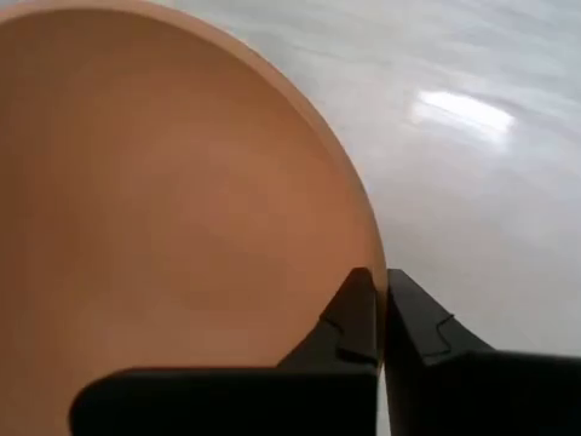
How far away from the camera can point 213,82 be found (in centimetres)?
11.3

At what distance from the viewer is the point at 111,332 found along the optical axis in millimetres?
150

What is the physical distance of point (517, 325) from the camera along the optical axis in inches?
9.13

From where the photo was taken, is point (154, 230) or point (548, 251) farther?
point (548, 251)

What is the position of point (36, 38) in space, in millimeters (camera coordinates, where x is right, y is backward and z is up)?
(-67, -109, 47)

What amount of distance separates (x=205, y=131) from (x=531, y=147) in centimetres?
19.8

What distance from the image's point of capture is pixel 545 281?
0.223 m

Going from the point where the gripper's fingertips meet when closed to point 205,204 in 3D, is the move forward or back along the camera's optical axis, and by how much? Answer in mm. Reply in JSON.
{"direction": "forward", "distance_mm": 31}

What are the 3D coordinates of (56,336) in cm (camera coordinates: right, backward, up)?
(-8.4, -14.8, -4.2)

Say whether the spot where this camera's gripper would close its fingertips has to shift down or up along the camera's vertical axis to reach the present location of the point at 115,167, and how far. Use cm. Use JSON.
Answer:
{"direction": "up", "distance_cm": 3.6}

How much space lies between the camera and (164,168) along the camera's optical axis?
137 millimetres

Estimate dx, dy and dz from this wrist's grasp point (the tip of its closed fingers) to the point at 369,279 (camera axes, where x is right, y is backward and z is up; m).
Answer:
(-0.001, 0.013, 0.004)

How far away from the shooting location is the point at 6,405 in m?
0.137

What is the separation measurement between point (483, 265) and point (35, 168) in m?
0.236

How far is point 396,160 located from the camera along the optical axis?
262 millimetres

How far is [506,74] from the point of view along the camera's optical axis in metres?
0.227

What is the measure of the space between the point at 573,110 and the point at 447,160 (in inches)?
2.97

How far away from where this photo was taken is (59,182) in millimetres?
141

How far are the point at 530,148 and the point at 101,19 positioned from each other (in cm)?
22.7

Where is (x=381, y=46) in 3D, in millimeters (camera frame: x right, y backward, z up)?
(63, -262, 117)

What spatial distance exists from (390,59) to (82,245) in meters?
0.215

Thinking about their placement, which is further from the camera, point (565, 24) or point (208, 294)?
point (565, 24)

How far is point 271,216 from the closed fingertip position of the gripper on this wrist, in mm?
41

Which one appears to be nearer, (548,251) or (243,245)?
(243,245)

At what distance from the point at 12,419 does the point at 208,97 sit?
12.3 centimetres
